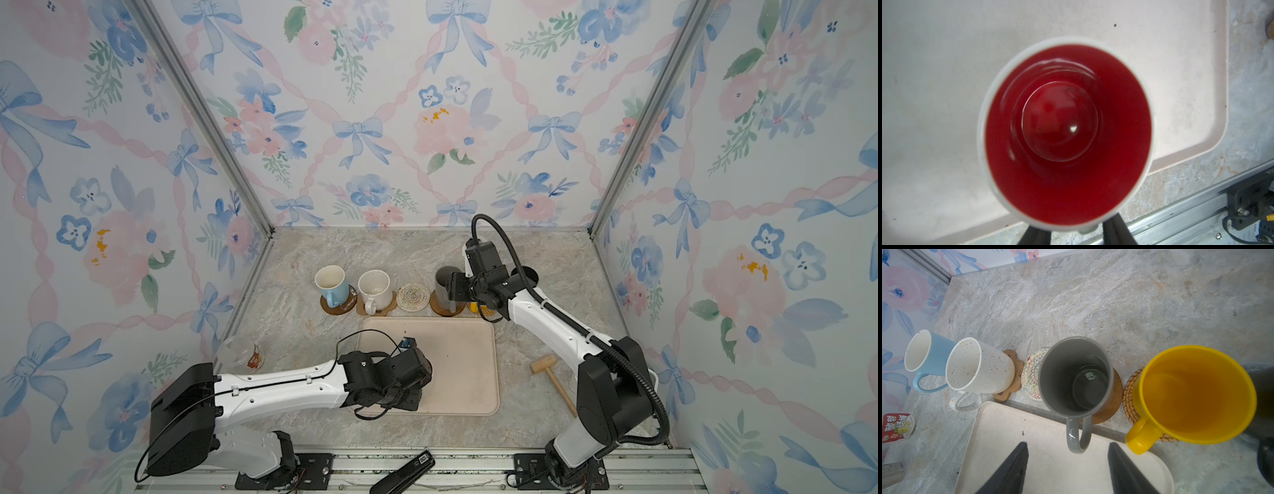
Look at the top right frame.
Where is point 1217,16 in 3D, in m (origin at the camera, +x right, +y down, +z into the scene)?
(0.164, -0.118, 0.160)

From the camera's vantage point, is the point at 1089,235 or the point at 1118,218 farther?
the point at 1089,235

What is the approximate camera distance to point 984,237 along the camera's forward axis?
132 mm

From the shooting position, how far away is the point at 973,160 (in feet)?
0.425

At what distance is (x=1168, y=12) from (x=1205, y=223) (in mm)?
284

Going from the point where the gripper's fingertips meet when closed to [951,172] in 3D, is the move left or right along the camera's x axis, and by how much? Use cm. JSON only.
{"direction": "left", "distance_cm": 11.3}

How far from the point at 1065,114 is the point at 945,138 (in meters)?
0.108

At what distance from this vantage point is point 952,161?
0.413 feet

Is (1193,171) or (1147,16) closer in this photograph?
(1147,16)

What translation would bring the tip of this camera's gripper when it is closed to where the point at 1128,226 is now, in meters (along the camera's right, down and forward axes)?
(0.072, 0.075, 0.091)

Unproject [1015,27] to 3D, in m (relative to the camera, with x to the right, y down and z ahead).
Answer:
(-0.053, -0.081, 0.122)

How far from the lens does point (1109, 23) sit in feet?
0.455

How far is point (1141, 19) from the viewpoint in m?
0.145

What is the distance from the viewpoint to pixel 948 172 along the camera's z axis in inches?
4.98

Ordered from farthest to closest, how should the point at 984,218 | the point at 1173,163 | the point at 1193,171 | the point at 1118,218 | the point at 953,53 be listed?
the point at 1193,171 → the point at 1173,163 → the point at 984,218 → the point at 953,53 → the point at 1118,218

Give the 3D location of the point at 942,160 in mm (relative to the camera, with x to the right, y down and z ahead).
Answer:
(-119, 29, 124)

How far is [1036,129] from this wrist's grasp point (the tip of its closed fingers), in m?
0.069

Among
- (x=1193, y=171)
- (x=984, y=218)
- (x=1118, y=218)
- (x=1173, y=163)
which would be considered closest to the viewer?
(x=1118, y=218)

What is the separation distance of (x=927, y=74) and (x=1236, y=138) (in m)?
0.377

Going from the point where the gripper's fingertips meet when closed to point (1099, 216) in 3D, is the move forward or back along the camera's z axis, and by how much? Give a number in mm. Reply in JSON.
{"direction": "back", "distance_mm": 28}

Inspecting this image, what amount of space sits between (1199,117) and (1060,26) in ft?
0.649

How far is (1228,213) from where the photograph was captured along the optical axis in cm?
22.1

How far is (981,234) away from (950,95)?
12.7 cm

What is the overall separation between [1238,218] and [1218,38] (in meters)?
0.247

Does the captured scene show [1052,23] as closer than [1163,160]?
Yes

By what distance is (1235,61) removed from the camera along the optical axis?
0.183 m

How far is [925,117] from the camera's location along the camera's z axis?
118mm
